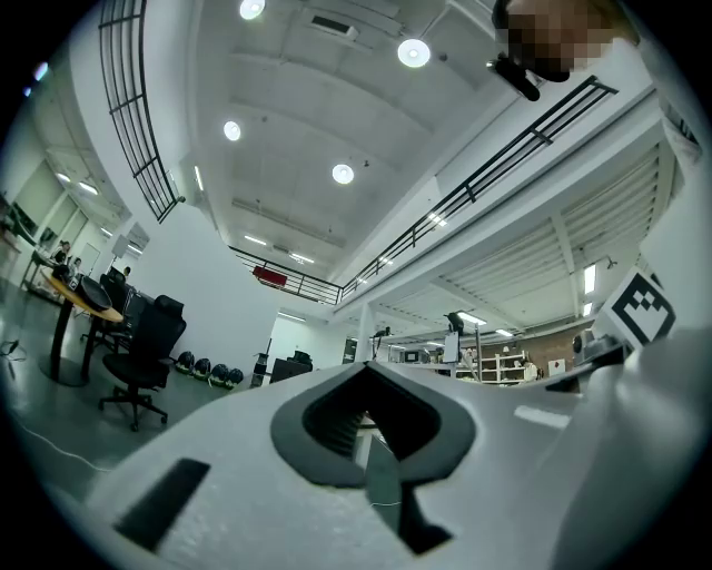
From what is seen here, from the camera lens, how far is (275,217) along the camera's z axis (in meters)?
6.071

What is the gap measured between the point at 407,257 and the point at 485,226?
1205 mm

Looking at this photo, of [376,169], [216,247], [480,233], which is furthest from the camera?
[376,169]

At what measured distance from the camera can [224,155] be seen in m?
3.633

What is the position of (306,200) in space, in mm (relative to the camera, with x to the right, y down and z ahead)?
(-1820, -2843, 5290)

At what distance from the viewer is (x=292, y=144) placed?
362.3 centimetres

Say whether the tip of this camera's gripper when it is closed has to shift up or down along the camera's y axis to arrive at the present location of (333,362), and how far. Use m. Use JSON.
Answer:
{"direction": "down", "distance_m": 2.734}

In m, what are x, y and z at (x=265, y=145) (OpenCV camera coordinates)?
(-2.680, -3.944, 3.597)

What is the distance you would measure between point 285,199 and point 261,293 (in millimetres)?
3793

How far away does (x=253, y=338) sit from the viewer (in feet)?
9.589

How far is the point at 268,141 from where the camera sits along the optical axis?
11.558ft

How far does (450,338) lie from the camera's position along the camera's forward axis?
150.9 cm

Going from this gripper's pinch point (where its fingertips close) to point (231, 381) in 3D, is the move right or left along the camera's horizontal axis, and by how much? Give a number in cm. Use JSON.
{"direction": "left", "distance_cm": 224.5}

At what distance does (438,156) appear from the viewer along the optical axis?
2.808 m

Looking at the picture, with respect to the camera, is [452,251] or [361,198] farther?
[361,198]

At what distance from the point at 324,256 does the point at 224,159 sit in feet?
18.215

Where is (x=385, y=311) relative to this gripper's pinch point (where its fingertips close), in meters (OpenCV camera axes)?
(0.634, 0.631, 3.959)

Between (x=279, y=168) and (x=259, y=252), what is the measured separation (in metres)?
4.847

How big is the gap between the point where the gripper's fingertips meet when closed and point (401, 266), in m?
2.628

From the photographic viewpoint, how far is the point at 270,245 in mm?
7313

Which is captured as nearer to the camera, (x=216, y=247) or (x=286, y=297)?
(x=216, y=247)

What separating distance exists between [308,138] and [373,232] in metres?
3.160

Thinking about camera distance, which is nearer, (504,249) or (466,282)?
(504,249)

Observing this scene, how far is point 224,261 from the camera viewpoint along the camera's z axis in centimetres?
306.2

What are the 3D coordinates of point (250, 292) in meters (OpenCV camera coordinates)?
(-2.304, 0.187, 3.199)

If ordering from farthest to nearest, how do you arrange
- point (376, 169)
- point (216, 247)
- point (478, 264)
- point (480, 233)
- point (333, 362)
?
point (333, 362)
point (376, 169)
point (216, 247)
point (478, 264)
point (480, 233)

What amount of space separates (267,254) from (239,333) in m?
6.122
